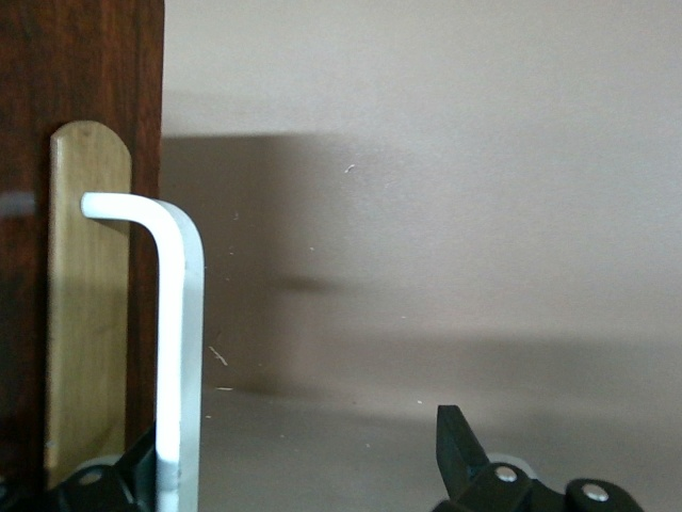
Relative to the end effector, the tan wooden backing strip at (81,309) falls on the left.
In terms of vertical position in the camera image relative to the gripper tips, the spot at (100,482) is further down.
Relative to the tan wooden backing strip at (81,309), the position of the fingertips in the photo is lower.
